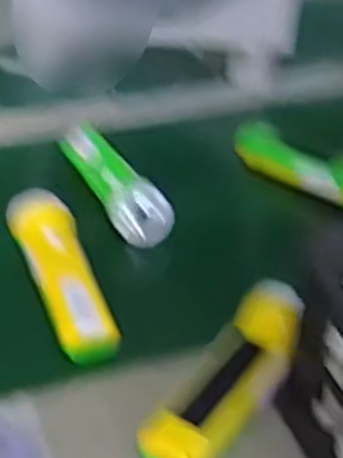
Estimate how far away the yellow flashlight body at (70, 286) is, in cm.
64.4
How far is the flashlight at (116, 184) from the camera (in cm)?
76.8
